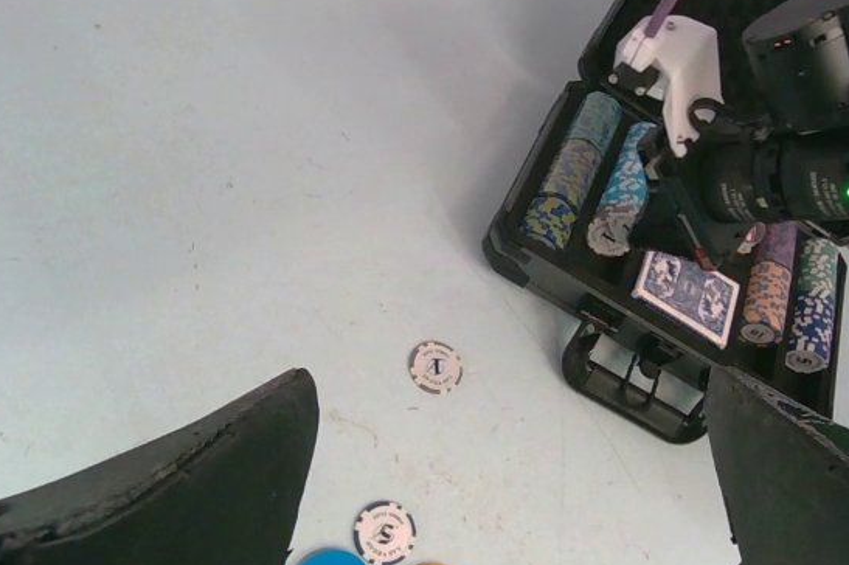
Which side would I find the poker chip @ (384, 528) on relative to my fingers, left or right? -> left
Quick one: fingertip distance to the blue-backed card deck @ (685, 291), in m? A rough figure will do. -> 0.43
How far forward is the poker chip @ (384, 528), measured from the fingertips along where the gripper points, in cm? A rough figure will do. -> 8
